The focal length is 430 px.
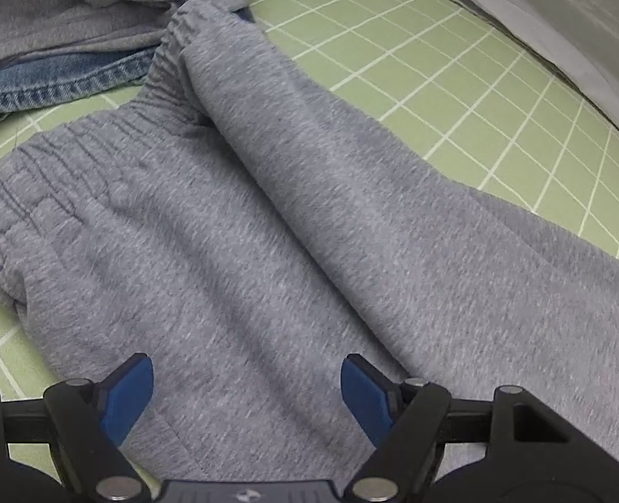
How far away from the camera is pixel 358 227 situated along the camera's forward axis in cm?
18.7

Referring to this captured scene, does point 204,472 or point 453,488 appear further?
point 204,472

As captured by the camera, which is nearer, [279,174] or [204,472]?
[204,472]

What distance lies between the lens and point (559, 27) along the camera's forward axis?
1.121 feet

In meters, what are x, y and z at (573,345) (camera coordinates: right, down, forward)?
(0.151, 0.051, 0.208)

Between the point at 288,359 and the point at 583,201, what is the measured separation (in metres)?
0.26

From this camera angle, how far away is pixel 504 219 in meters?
0.24

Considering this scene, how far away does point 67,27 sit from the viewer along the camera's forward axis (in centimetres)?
23.2

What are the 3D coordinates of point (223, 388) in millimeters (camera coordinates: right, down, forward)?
(-36, 59, 176)

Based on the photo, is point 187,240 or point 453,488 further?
point 187,240

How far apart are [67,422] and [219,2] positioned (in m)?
0.28

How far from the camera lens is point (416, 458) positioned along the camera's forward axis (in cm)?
7.0

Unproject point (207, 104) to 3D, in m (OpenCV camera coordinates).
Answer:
(-0.048, -0.071, 0.195)

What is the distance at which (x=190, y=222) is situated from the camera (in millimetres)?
183

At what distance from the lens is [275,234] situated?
20.6cm

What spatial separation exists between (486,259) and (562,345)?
2.62 inches

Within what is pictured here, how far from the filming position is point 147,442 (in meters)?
0.15

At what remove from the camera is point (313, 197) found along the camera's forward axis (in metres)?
0.18

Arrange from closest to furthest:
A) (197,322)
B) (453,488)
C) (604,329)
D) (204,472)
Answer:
(453,488)
(204,472)
(197,322)
(604,329)

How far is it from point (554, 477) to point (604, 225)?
0.29 meters

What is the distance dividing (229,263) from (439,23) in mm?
329

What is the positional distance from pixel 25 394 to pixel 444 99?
325 millimetres

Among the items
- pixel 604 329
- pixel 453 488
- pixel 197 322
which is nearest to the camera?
pixel 453 488
